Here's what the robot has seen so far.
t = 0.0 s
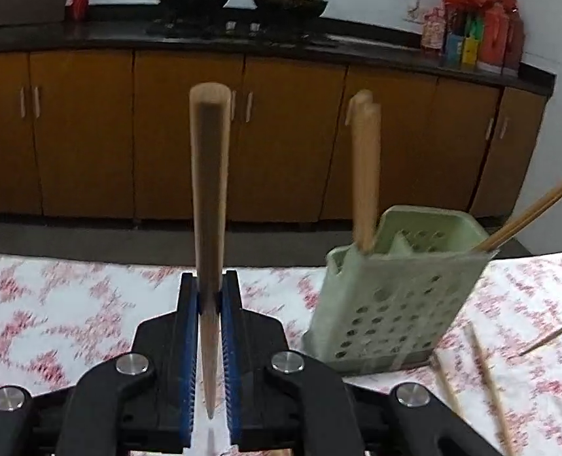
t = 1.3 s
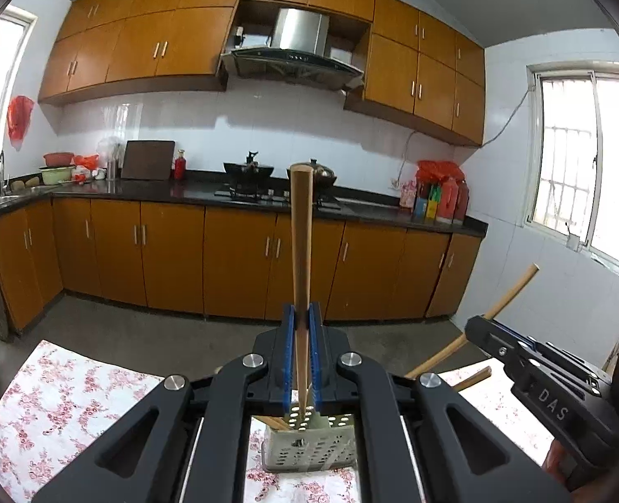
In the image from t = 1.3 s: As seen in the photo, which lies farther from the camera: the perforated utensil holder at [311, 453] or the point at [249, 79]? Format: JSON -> {"value": "point at [249, 79]"}
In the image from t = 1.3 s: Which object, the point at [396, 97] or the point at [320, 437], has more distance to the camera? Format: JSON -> {"value": "point at [396, 97]"}
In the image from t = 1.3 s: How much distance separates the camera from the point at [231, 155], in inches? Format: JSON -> {"value_in": 66.2}
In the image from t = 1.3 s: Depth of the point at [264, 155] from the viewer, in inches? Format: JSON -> {"value_in": 68.2}
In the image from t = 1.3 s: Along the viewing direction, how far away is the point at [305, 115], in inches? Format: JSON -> {"value_in": 66.4}
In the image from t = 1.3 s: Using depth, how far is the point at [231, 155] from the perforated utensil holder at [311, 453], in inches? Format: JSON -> {"value_in": 71.4}
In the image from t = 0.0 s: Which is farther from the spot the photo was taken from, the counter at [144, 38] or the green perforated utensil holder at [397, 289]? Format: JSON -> {"value": "counter"}
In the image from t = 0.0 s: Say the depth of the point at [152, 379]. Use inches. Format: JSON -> {"value_in": 3.0}
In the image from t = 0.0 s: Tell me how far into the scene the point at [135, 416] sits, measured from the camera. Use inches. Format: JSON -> {"value_in": 2.6}
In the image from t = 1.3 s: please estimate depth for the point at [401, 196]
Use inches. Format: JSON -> {"value_in": 78.7}
